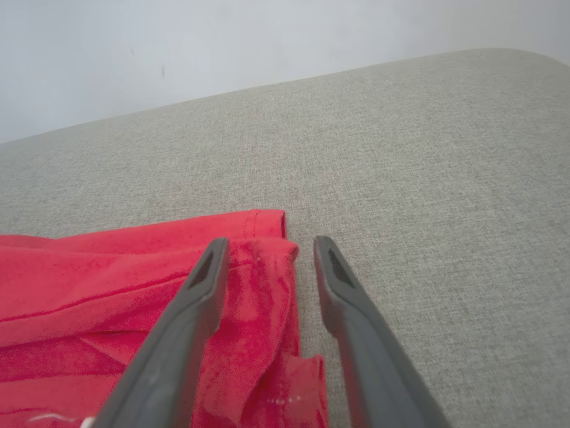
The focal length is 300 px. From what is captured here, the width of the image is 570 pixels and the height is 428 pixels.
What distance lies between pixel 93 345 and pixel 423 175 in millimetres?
187

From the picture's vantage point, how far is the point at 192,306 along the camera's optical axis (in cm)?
7.8

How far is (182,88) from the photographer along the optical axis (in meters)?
0.490

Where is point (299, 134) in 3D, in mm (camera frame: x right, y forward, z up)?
(11, 228, 59)

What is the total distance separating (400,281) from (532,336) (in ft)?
0.163

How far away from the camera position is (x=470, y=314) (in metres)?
0.114

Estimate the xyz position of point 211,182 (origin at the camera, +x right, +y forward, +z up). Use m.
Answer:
(-0.048, 0.198, 0.020)

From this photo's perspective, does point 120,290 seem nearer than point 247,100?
Yes

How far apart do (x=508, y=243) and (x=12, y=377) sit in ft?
0.751

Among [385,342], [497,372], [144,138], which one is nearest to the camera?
[385,342]

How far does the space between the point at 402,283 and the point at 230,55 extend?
0.450 meters

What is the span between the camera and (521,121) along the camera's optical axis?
0.207 m

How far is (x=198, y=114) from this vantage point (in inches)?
11.62

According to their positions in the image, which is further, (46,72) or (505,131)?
(46,72)

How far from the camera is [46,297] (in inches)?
5.12

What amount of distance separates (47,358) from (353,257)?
144 mm

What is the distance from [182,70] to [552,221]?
19.37 inches

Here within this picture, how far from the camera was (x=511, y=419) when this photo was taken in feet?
0.291

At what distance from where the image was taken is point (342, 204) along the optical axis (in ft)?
0.545

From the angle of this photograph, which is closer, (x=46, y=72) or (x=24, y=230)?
(x=24, y=230)

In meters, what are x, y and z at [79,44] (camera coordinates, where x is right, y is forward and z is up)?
(-0.303, 0.447, 0.249)

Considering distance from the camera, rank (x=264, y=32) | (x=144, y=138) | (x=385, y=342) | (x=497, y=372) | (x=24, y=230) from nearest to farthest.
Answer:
(x=385, y=342), (x=497, y=372), (x=24, y=230), (x=144, y=138), (x=264, y=32)

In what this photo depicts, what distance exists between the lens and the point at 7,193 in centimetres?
23.4
